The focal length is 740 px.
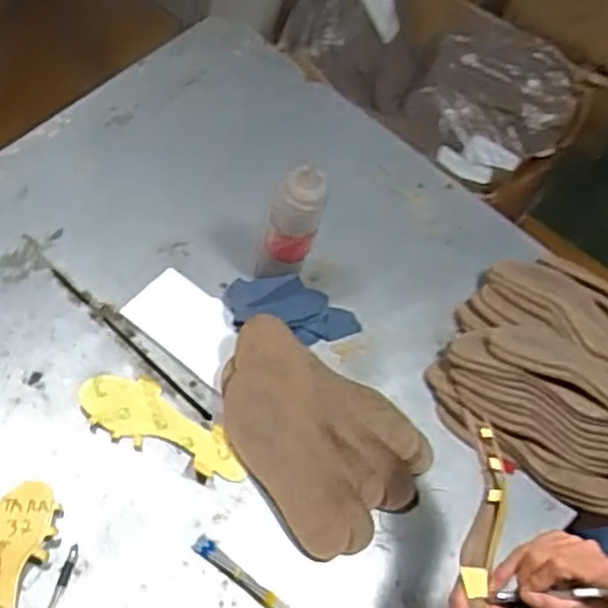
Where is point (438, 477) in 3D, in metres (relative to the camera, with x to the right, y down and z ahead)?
(0.163, 0.219, 0.949)

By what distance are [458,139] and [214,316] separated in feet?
2.720

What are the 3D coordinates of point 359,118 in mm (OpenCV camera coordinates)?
(74, -275, 1241)

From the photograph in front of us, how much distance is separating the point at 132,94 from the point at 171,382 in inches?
18.93

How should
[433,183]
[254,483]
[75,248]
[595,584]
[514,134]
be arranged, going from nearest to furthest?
[595,584] < [254,483] < [75,248] < [433,183] < [514,134]

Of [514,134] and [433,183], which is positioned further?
[514,134]

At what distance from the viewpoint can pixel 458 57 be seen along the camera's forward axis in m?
1.687

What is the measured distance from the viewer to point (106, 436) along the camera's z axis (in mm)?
872

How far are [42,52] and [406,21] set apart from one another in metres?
0.800

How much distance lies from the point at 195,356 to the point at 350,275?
0.266 metres

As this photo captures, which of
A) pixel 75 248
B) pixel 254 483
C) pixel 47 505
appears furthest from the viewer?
pixel 75 248

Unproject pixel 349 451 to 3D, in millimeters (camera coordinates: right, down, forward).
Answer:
(53, 179, 908)

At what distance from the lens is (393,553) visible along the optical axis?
0.881 meters

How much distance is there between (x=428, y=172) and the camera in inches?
47.38

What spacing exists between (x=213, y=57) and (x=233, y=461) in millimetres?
652

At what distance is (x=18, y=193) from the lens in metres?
1.042

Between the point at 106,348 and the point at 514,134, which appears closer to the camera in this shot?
the point at 106,348

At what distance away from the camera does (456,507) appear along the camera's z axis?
94.0cm

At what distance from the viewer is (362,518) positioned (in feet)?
2.895

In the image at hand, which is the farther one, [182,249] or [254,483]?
[182,249]

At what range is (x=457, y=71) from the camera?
5.604ft

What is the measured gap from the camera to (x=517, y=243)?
115.4 centimetres

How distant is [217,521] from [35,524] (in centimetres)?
21.3
